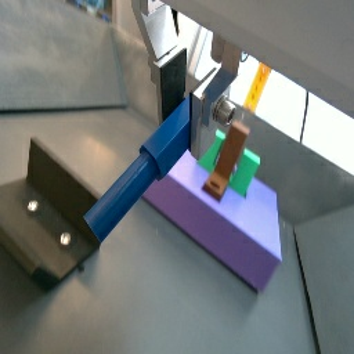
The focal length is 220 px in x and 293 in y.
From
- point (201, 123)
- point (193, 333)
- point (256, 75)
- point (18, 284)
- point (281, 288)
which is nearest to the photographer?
point (201, 123)

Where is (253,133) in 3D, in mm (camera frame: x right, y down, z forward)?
(216, -87, 576)

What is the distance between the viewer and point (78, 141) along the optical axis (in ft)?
1.32

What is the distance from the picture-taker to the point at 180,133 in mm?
127

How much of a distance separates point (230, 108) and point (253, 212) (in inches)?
11.19

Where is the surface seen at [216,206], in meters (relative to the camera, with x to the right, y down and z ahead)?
(0.064, 0.033, 0.320)

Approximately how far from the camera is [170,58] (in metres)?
0.12

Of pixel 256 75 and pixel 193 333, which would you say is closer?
pixel 193 333

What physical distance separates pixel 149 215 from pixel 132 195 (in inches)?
8.76

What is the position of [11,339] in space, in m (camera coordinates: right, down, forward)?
(-0.120, 0.090, 0.159)

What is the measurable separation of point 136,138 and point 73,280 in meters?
0.35

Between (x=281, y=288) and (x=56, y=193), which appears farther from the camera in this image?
(x=281, y=288)

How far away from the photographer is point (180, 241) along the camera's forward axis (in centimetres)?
32.3

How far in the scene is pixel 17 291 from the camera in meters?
0.18

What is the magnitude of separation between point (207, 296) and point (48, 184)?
0.22m

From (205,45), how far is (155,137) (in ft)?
2.03

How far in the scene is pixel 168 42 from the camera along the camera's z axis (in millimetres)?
122

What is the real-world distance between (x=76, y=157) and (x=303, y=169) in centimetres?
52.3

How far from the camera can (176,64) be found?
12.7cm

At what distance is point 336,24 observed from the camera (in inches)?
1.90

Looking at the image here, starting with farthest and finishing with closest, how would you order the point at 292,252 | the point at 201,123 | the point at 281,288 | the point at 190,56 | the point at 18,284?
the point at 190,56 → the point at 292,252 → the point at 281,288 → the point at 18,284 → the point at 201,123

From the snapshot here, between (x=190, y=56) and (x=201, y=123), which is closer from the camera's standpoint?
(x=201, y=123)

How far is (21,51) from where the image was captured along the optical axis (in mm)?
406
